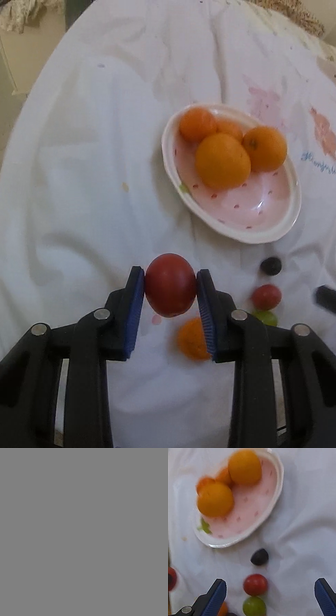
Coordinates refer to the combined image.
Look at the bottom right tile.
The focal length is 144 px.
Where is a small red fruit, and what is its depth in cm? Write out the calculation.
Location: (255, 584)
Endpoints: (255, 573), (255, 595)
Size in the image = 595 − 573 = 22 px
Actual size ≈ 2.8 cm
Depth = focal length × actual size / size in the image = 144 × 2.8 / 22 = 18.3 cm
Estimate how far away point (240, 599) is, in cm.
19.6
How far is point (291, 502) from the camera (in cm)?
18.7
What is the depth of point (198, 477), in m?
0.310
